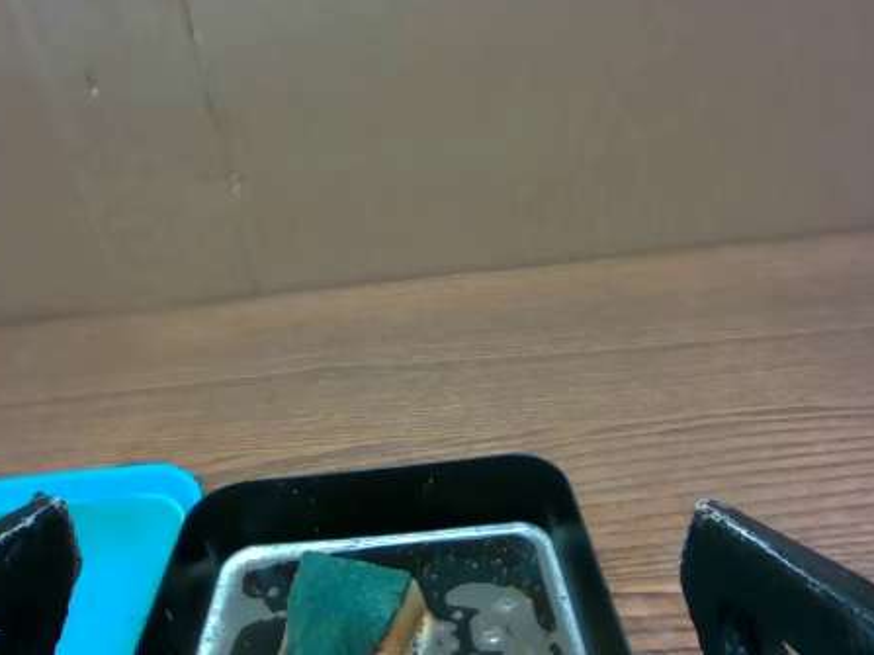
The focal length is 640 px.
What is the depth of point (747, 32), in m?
0.52
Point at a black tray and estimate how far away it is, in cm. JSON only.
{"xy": [495, 489], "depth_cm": 31.9}
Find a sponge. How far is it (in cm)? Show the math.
Position in the image: (356, 609)
Edge pixels: (288, 601), (426, 619)
Span in pixels = √((426 − 288)² + (619 − 601)²) = 139 px
Actual span ≈ 5.9 cm
Depth = focal length × actual span ÷ span in pixels = 640 × 5.9 ÷ 139 = 27.2 cm
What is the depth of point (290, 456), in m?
0.41
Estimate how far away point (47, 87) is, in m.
0.57
